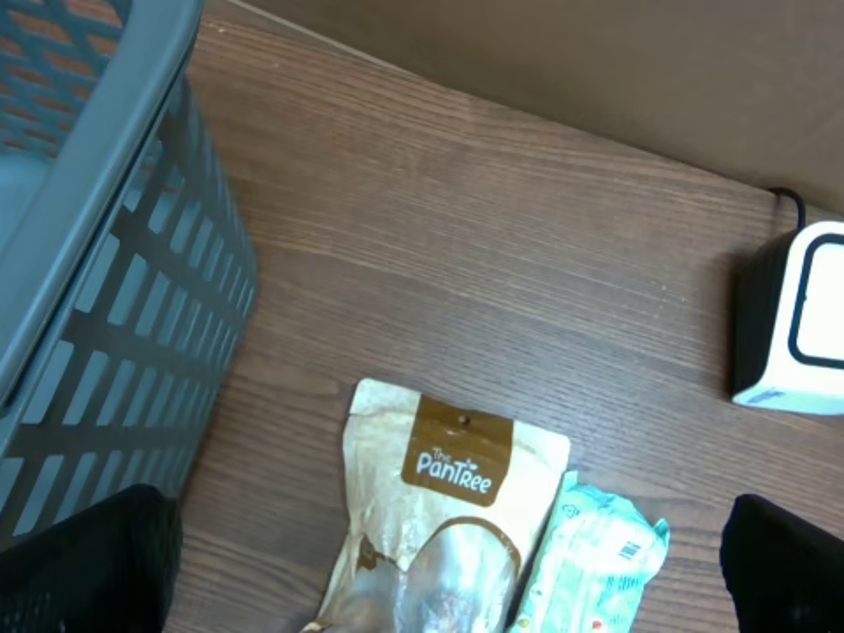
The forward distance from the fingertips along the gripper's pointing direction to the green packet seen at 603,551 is 0.20 meters.
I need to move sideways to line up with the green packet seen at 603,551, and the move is 0.10 meters to the right.
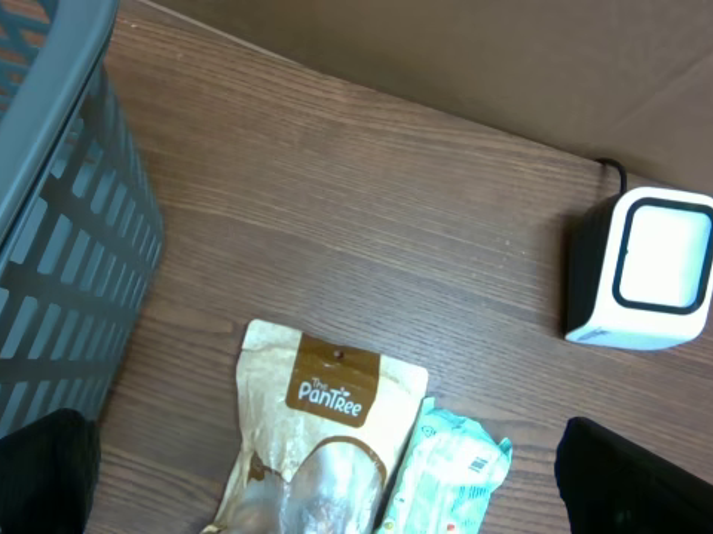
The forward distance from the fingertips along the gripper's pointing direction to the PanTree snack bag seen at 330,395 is 0.22 meters.
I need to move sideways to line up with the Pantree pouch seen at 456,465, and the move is 0.10 meters to the right.
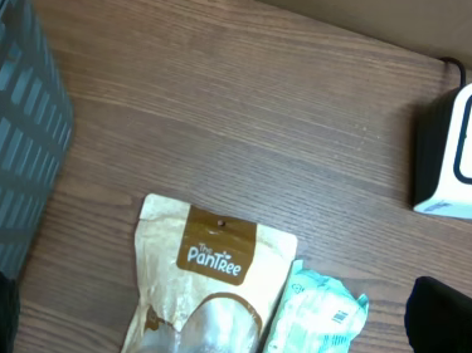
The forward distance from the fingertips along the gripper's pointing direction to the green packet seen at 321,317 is 0.20 meters.
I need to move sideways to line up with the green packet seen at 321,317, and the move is 0.10 meters to the right.
